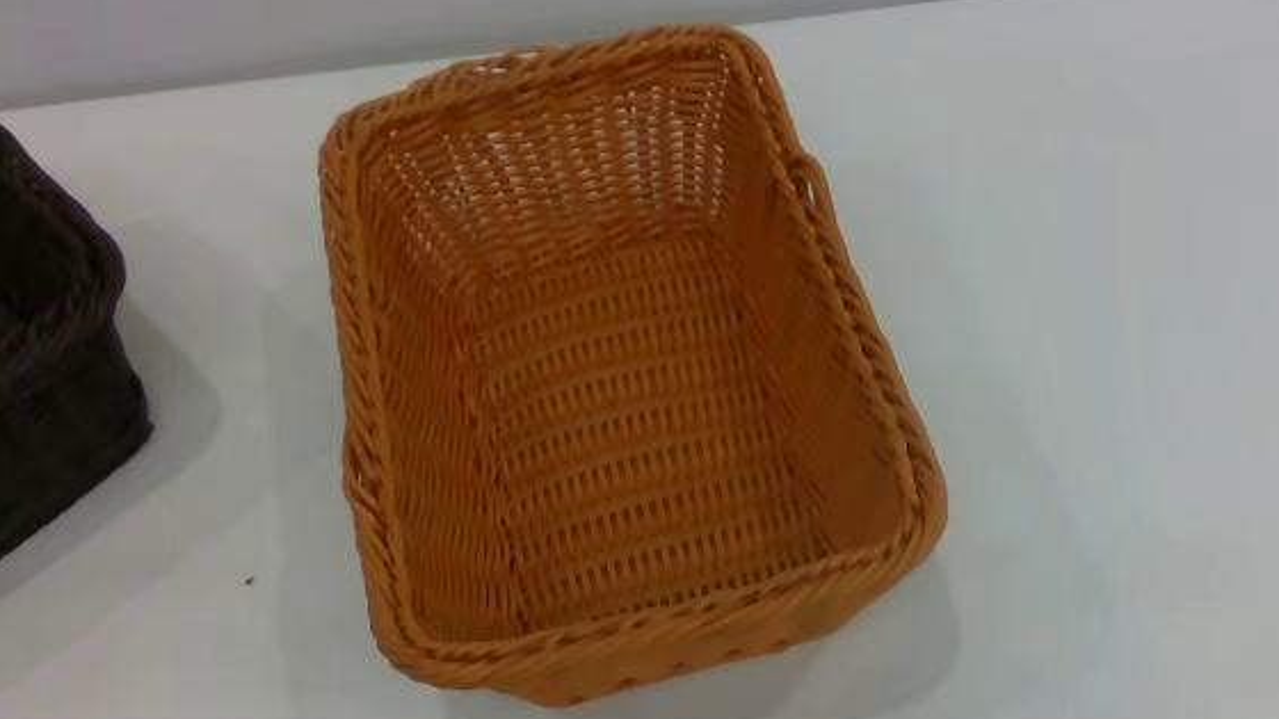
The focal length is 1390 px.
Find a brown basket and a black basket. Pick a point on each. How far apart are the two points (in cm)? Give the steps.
Brown basket: at (617, 364), depth ≈ 60.0 cm
Black basket: at (55, 354), depth ≈ 53.2 cm
Gap in the image plane ≈ 20.8 cm
Depth gap = 60.0 − 53.2 = 6.8 cm
Total distance = √(gap in the image plane² + depth gap²) = √(20.8² + 6.8²) = 21.9 cm
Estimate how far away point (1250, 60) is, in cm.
66.8
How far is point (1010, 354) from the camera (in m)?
0.590
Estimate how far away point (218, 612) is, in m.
0.558
